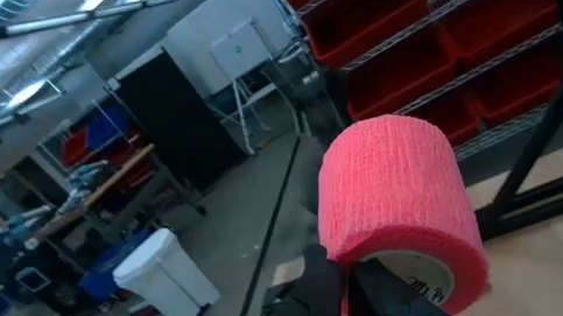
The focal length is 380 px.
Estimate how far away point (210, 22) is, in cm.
463.3
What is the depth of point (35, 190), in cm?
441.0
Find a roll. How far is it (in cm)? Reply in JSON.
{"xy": [396, 218], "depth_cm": 9.5}
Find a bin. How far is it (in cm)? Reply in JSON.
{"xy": [159, 273], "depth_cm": 240.3}
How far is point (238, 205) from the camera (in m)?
3.943
